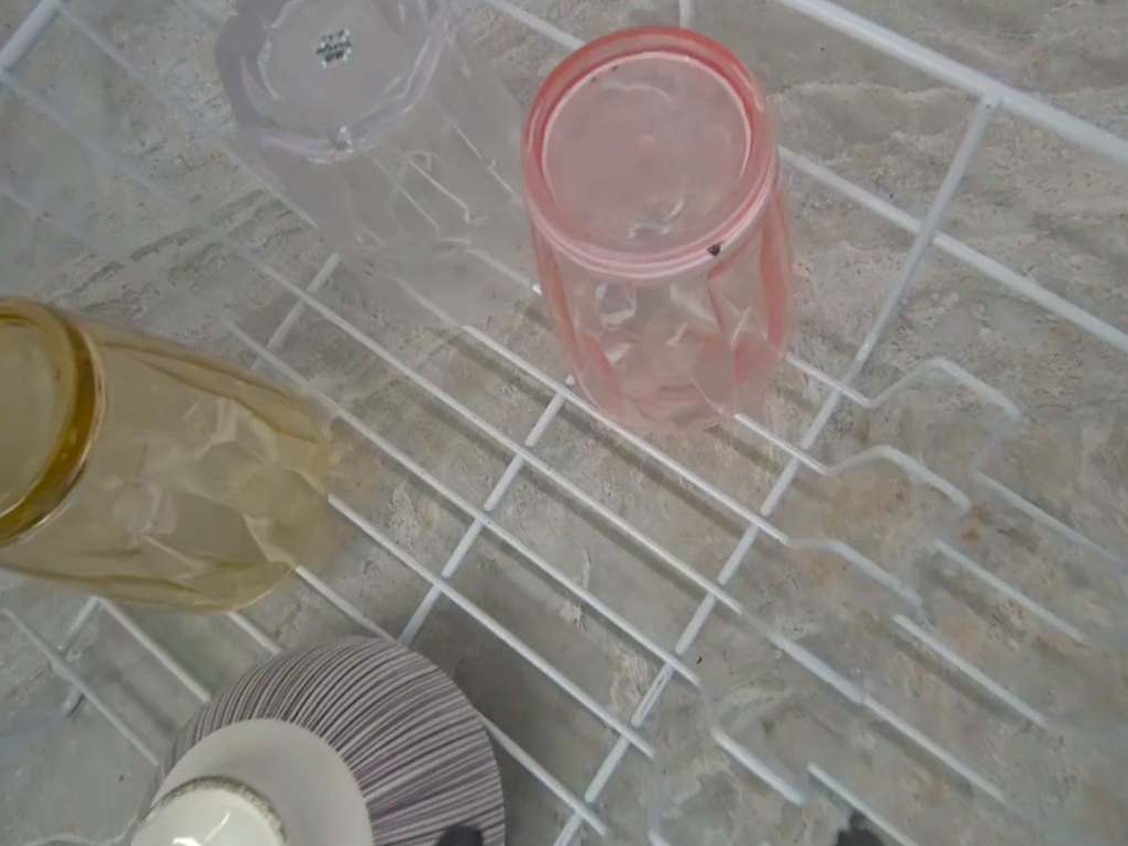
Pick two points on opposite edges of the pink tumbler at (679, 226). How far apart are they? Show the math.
Physical size ≈ 6.2 cm
Edge pixels: (535, 248), (786, 211)
Size in pixels = √((786 - 535)² + (248 - 211)²) = 254 px
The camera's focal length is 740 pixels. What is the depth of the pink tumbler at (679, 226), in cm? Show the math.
Distance from the camera = focal length × physical size / size in pixels = 740 × 6.2 / 254 = 18.1 cm
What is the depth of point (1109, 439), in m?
0.258
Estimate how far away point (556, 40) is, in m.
0.320
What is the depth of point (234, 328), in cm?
31.6
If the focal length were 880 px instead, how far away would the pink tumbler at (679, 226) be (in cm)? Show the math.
Distance from the camera = focal length × physical size / size in pixels = 880 × 6.2 / 254 = 21.5 cm
